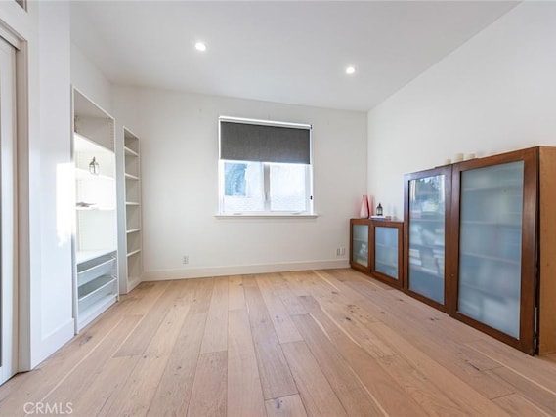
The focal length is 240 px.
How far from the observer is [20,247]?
1519 millimetres

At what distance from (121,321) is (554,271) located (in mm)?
3335

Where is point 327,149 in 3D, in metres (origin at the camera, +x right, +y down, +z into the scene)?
(0.83, -0.96, 3.90)

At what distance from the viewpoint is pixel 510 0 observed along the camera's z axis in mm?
1803

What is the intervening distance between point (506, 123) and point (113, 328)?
3713 mm

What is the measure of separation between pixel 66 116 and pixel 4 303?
131cm

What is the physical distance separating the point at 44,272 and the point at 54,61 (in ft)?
4.80

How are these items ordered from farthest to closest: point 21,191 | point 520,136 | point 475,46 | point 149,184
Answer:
point 149,184 → point 475,46 → point 520,136 → point 21,191

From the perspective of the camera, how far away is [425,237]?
2.50 metres

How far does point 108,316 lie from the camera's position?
2.31m

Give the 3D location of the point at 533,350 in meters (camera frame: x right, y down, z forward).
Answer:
(1.67, 0.93, 1.49)

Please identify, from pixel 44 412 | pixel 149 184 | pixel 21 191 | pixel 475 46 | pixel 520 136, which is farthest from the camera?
pixel 149 184

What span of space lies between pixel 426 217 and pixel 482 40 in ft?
5.62

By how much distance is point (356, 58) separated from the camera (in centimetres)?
257

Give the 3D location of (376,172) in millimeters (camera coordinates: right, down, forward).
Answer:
(1591, -580, 3780)

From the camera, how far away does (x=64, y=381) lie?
1427 mm

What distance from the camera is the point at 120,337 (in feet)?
6.29

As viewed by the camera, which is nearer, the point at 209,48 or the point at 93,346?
the point at 93,346

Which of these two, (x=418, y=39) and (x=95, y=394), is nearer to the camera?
(x=95, y=394)

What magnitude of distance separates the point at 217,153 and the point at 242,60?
51.9 inches

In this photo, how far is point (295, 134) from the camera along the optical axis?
12.4 ft

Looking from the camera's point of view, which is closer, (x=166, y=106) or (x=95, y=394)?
(x=95, y=394)

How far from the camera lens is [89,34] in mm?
2338
